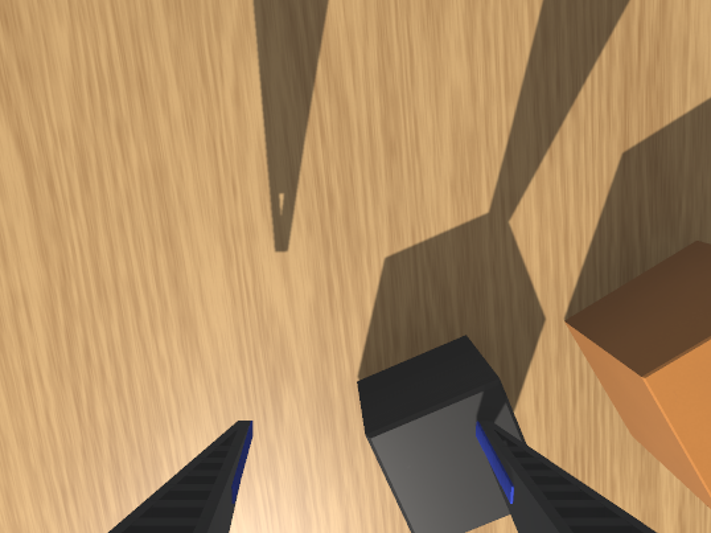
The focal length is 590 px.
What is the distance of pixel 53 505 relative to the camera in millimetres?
214

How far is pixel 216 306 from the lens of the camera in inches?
7.96

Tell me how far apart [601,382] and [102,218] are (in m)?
0.181

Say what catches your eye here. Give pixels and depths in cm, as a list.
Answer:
- block [438, 438]: 17.1 cm

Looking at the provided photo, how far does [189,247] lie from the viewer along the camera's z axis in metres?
0.198

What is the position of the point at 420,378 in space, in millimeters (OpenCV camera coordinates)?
(21, 36, 190)

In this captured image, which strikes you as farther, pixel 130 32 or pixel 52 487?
pixel 52 487

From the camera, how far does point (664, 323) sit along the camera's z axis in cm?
17.5

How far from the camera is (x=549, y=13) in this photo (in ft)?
0.622

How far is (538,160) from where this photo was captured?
199mm

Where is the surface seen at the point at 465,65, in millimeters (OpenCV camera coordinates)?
(35, -64, 191)

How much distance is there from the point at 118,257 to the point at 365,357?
0.091 m

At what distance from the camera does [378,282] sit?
8.03 inches

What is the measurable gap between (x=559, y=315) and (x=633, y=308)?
0.025 metres

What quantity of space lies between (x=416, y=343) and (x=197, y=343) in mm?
76

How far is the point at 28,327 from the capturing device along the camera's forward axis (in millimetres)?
200
